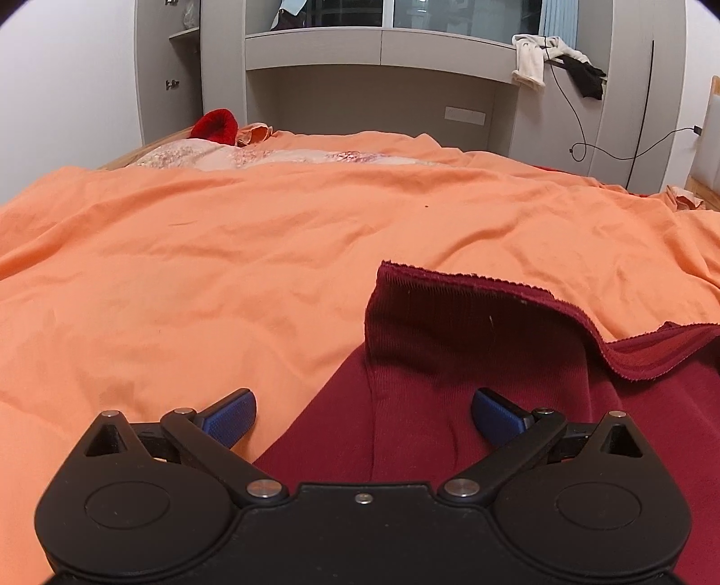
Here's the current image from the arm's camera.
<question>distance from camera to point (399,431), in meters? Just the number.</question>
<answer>0.137</answer>
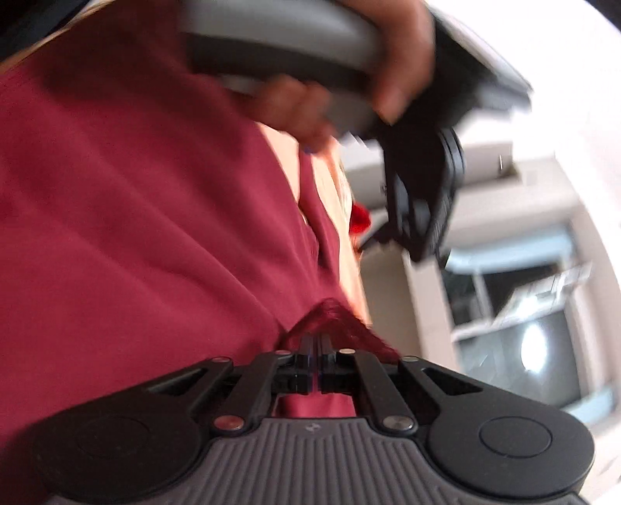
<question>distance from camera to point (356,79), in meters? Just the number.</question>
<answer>0.123</answer>
